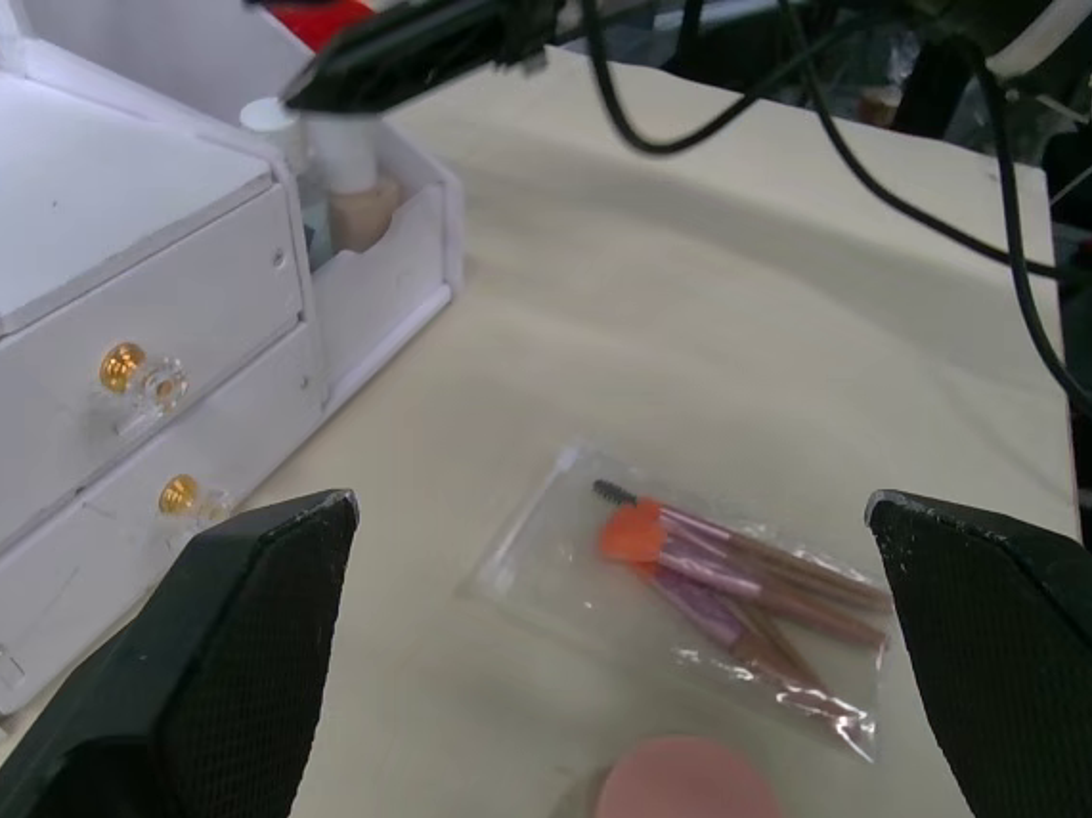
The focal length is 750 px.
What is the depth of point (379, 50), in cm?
26.8
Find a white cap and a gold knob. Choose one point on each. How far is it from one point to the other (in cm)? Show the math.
White cap: at (343, 144), depth: about 30.3 cm
Gold knob: at (127, 358), depth: about 21.0 cm
Gap in the image plane: about 10.6 cm
Depth gap = 30.3 - 21.0 = 9.3 cm
Straight-line distance = sqrt(gap in the image plane^2 + depth gap^2) = sqrt(10.6^2 + 9.3^2) = 14.1 cm
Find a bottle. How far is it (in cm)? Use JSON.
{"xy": [280, 125], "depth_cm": 28.9}
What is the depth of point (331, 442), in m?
0.340
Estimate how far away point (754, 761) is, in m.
0.247
